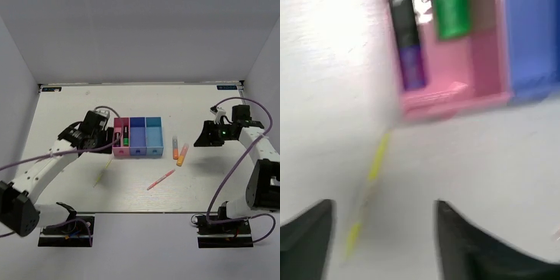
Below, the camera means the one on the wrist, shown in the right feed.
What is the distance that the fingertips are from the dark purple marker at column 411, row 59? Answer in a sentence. Distance is 15 cm.
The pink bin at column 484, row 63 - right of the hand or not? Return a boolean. True
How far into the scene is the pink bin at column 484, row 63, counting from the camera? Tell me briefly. 23 cm from the camera.
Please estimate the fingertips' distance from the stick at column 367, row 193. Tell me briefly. approx 15 cm
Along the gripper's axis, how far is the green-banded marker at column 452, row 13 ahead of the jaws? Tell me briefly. Approximately 16 cm.
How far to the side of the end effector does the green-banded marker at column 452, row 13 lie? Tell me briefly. 5 cm to the right, roughly.
